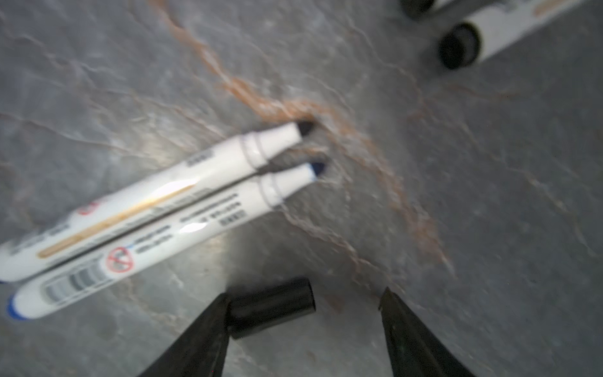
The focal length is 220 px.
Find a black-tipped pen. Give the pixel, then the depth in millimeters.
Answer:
(195, 169), 73 millimeters

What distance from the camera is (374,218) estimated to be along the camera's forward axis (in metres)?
0.092

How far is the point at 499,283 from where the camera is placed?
100 mm

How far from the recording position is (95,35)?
75 mm

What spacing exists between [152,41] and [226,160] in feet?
0.157

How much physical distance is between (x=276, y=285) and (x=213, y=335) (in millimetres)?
29

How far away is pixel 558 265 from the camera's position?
98 millimetres

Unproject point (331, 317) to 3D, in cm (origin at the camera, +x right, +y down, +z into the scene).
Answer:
(1.4, 5.5, 10.1)

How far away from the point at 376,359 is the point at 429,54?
128 mm

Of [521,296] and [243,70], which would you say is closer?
[243,70]

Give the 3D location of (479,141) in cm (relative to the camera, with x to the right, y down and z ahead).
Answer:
(7.3, -1.8, 8.6)

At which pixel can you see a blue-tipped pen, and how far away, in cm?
(195, 223), 7.7 cm

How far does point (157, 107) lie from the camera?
0.080 m

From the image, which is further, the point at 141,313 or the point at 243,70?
the point at 141,313

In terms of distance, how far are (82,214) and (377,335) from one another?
0.127m

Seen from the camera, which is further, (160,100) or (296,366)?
(296,366)

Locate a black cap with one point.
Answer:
[270,307]

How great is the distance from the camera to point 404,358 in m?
0.079

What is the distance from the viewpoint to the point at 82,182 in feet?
0.277

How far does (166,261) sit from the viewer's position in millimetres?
93
